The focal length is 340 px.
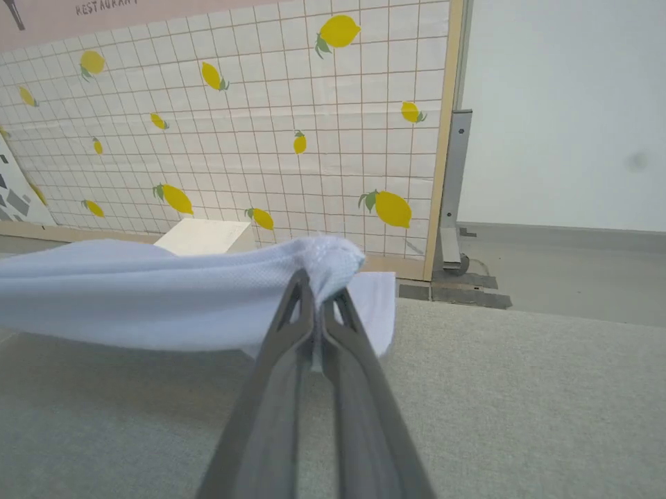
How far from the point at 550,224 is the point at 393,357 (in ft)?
2.71

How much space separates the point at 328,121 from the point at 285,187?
0.19 m

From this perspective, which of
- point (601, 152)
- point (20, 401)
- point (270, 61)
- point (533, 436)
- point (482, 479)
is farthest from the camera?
point (601, 152)

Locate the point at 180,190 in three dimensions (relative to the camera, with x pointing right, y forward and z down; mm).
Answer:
(-417, 904, -162)

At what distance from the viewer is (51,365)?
26.5 centimetres

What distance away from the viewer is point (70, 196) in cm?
103.1

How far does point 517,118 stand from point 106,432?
2.939 ft

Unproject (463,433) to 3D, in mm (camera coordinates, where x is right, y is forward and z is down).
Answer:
(79, 213, 112)

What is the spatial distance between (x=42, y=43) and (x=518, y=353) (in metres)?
1.12

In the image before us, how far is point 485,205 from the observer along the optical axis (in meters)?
0.92

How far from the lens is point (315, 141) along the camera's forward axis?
0.73 metres

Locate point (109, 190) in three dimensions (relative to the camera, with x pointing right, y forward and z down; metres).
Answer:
(-0.672, 0.973, -0.179)

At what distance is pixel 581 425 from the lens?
0.22m

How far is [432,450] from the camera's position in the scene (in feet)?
0.67

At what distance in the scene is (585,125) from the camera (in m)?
0.76

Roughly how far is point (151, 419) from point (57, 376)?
10.5 centimetres

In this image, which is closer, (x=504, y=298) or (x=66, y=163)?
(x=504, y=298)

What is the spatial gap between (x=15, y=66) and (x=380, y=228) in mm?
1029

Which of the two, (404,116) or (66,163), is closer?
(404,116)

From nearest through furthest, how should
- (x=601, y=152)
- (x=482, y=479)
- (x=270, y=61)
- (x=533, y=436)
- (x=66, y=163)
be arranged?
(x=482, y=479) → (x=533, y=436) → (x=270, y=61) → (x=601, y=152) → (x=66, y=163)

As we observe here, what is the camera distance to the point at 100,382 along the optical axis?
0.25 metres

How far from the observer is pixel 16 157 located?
3.243 ft

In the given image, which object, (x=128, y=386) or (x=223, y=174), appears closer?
(x=128, y=386)
